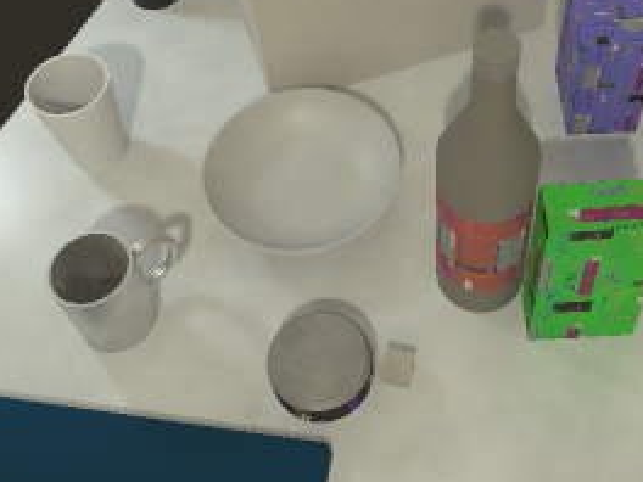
From this vantage point, how far off is the bowl at (300, 171)? I need it in inches. Tell me briefly.
It's roughly 34.9 inches from the lens.

From this vantage point, how far off is the point at (368, 152)? I need it in inches. Tell me briefly.
It's roughly 34.5 inches from the lens.

From this vantage point, how far off is the point at (415, 49)? I need it in inches. Tell me briefly.
It's roughly 36.3 inches from the lens.

From this vantage point, how far off is the bottle at (485, 183)? I need it in inches. Tell me briefly.
It's roughly 24.9 inches from the lens.

From this vantage point, how far off is the point at (252, 157)? I need it in inches. Tell me briefly.
It's roughly 35.2 inches from the lens.

From this vantage point, how far off is the point at (422, 27)? I need it in inches. Tell me briefly.
It's roughly 35.3 inches from the lens.

Estimate the distance from the camera to the point at (595, 210). I need it in inches. Tell me briefly.
Somewhere near 24.9 inches.

